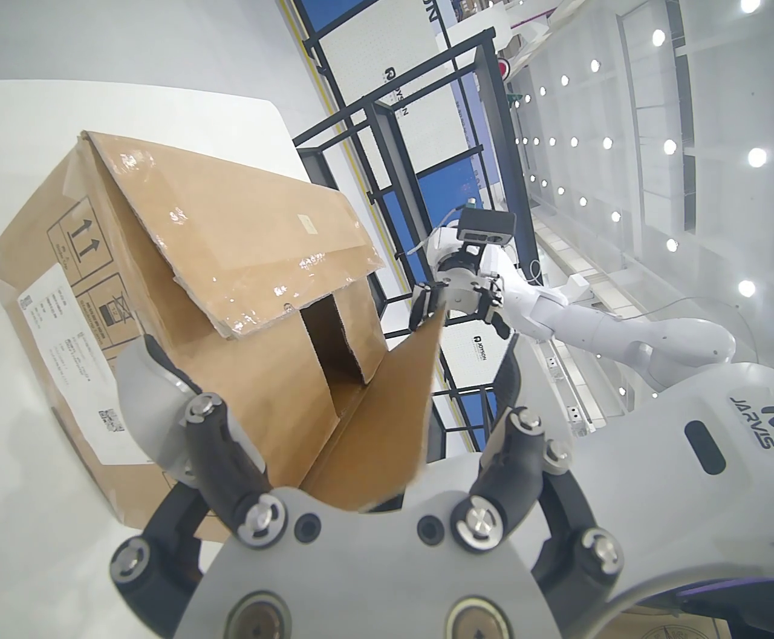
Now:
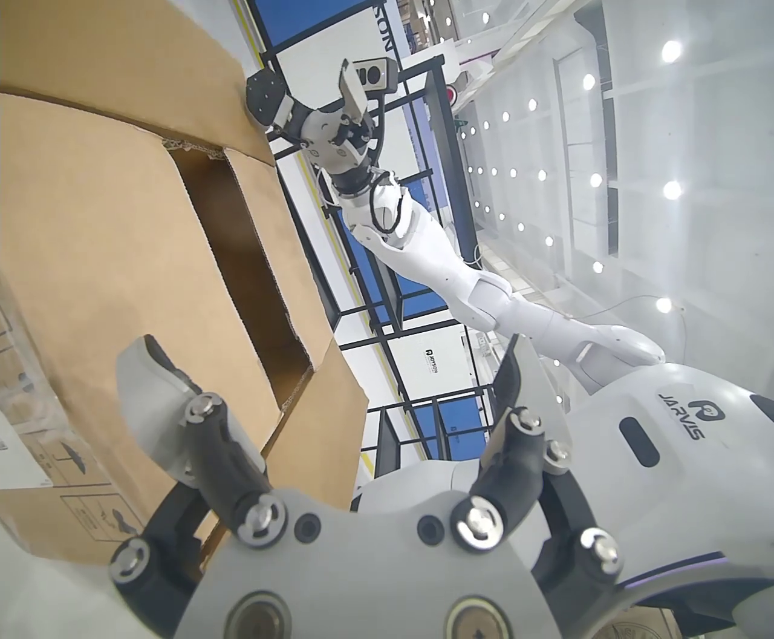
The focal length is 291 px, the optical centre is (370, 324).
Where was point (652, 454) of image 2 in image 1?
[718, 461]
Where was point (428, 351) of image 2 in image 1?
[476, 337]
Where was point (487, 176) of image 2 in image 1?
[544, 147]
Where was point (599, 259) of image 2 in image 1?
[674, 236]
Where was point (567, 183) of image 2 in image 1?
[637, 151]
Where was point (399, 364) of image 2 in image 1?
[446, 351]
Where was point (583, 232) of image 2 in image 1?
[656, 205]
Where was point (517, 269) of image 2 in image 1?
[578, 248]
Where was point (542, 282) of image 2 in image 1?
[606, 263]
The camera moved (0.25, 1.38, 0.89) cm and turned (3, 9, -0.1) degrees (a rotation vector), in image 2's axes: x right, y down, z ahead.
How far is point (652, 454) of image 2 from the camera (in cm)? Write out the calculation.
Match in image 1: (718, 461)
Lens distortion: too large to triangulate
Depth by eye ~ 30.8 cm
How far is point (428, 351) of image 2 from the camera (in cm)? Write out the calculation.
Match in image 1: (476, 337)
Lens distortion: small
With the camera's turn undone = (476, 337) rotated by (-3, -9, 0.1) degrees = (427, 352)
Disparity in x = 427 - 428 = -1 px, too small to triangulate
Depth by eye ~ 342.1 cm
